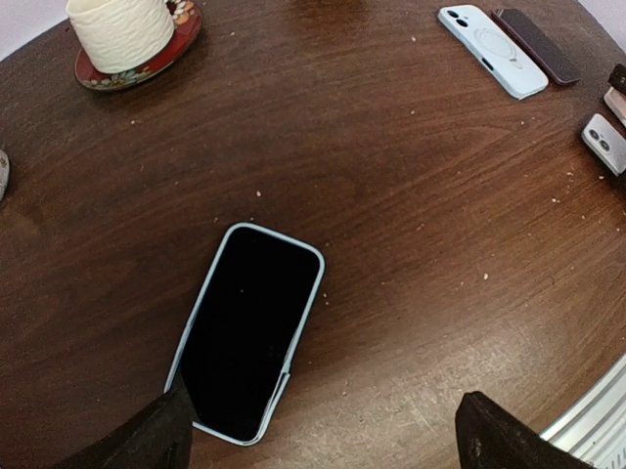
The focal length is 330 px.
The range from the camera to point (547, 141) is 290 mm.
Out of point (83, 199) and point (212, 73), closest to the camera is point (83, 199).
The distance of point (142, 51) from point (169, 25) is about 45 mm.
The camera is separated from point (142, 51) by 257 mm.
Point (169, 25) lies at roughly 271 mm from the camera.
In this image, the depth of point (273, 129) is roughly 269 mm.
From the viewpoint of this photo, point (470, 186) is 267 mm away.
